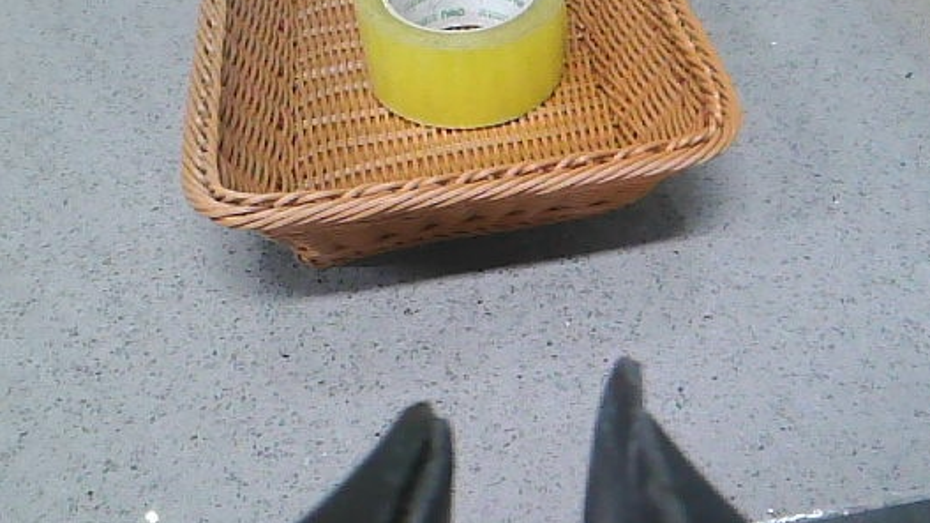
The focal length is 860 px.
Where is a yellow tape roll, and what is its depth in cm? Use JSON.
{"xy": [459, 15], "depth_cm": 50.7}
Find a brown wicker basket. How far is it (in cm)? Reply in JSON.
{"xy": [295, 156], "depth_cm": 45.2}
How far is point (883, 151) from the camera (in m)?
0.457
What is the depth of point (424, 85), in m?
0.438
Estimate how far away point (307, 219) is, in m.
0.347
